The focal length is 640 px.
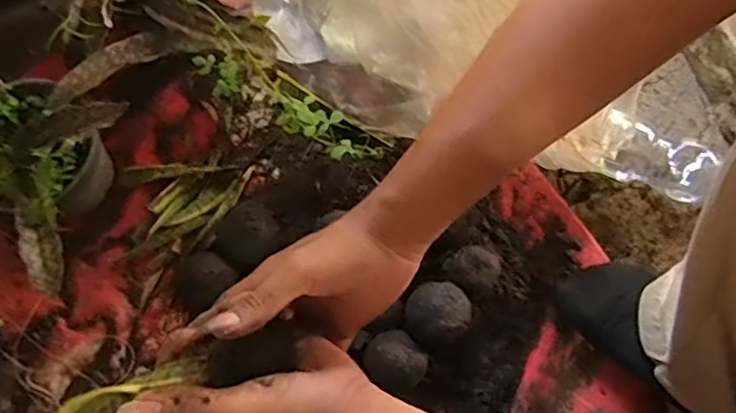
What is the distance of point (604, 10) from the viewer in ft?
0.917

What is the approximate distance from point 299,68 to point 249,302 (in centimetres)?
43.7

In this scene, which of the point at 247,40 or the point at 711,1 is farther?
the point at 247,40

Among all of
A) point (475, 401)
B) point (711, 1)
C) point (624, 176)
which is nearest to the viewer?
point (711, 1)

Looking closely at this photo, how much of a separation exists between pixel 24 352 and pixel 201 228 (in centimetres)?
21.0

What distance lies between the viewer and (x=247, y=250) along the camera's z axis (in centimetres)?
63.7

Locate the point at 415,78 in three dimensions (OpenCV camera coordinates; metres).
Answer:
(0.049, -0.133, 0.668)

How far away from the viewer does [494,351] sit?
0.632 meters

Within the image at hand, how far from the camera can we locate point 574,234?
2.196 ft

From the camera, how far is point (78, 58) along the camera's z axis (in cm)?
65.3

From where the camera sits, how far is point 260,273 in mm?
394

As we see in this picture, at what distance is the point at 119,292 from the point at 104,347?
0.057 metres

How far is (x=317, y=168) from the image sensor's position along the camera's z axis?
0.696m

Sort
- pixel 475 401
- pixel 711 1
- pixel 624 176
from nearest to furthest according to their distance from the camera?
pixel 711 1 → pixel 475 401 → pixel 624 176

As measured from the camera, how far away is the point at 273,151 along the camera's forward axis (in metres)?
0.716

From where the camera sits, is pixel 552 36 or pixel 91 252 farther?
pixel 91 252

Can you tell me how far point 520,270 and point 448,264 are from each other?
87 millimetres

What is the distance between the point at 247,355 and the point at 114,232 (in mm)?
380

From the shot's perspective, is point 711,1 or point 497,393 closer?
point 711,1

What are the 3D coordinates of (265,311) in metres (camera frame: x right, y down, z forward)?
(-0.056, 0.057, 0.348)

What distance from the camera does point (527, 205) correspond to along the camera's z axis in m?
0.686

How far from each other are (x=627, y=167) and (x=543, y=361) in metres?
0.226

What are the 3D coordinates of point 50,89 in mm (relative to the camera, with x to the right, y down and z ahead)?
(-315, -116, 638)
